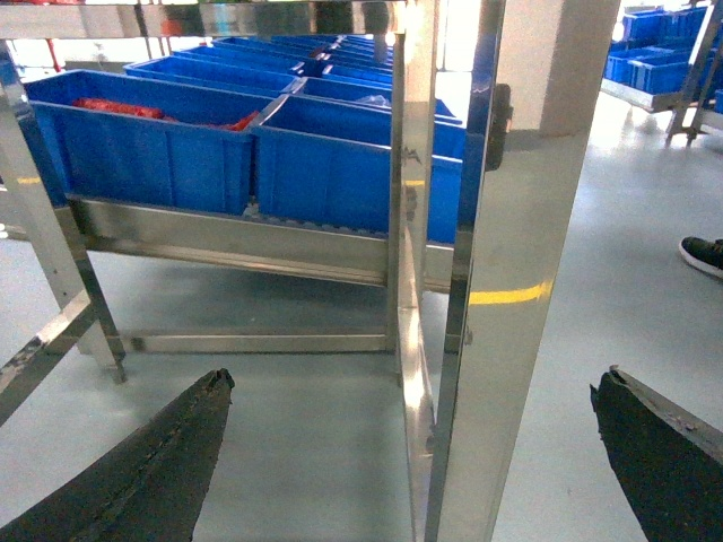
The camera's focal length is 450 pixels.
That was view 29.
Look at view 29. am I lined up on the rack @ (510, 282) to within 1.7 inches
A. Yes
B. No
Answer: B
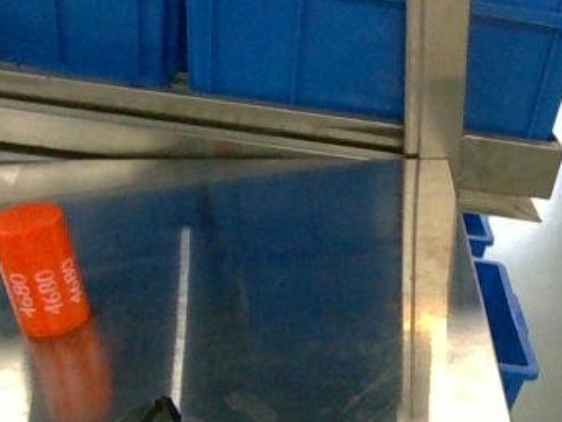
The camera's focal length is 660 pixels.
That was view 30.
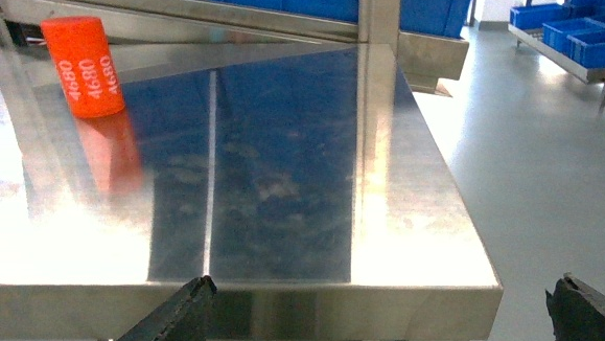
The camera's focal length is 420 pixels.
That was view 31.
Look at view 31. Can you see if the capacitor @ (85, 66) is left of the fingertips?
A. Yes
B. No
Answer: A
